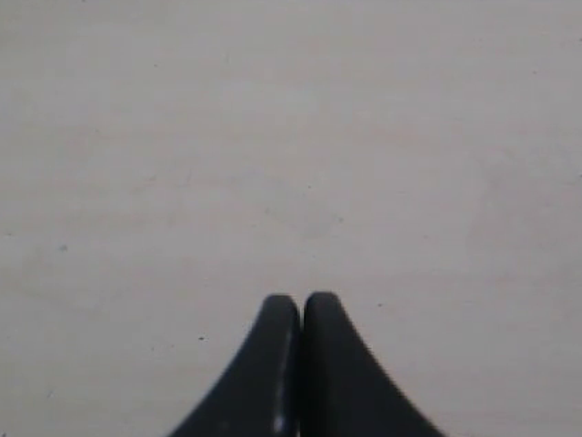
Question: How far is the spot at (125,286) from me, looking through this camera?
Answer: 37.0 centimeters

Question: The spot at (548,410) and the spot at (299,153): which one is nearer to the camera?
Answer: the spot at (548,410)

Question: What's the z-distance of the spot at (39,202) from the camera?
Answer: 42.5 centimeters

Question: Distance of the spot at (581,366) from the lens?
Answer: 32.9 centimeters

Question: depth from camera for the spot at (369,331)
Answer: 34.5 centimeters

